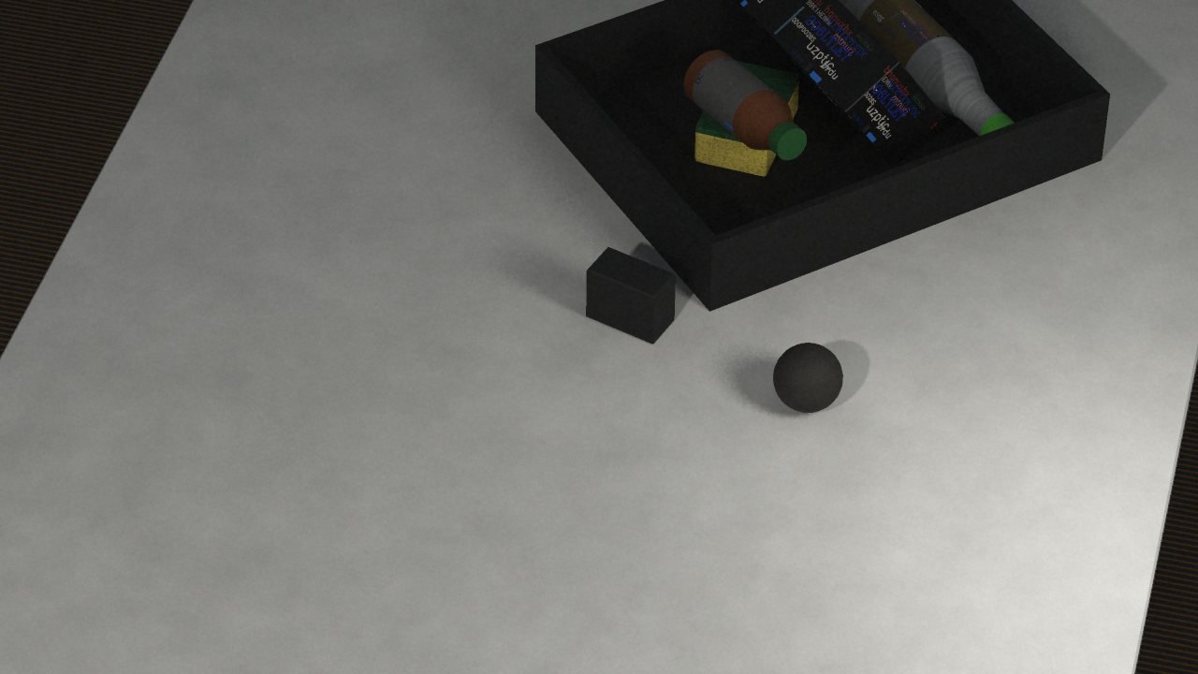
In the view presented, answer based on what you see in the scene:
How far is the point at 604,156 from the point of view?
3.25 metres

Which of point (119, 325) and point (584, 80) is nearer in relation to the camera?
point (119, 325)

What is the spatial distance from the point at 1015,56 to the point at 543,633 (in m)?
0.79

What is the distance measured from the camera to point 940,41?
3.33 metres

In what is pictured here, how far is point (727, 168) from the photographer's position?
3.29m

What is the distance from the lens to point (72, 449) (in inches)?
119.47

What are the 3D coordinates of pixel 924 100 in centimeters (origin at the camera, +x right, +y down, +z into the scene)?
(28.1, -20.4, 326.1)

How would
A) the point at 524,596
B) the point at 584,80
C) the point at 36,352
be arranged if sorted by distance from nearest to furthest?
the point at 524,596
the point at 36,352
the point at 584,80

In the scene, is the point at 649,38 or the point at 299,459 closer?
the point at 299,459

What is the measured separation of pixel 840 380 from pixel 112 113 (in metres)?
1.55

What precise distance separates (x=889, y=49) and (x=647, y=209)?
29.9 cm

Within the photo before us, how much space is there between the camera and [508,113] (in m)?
3.35

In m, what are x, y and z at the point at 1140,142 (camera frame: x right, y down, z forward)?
(0.476, -0.171, 3.325)

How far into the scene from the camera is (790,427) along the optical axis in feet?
10.04

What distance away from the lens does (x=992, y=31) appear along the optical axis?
133.24 inches

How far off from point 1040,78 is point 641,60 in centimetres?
35.3

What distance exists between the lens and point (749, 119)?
3196mm

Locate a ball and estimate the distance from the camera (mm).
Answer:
(808, 377), 3033 mm
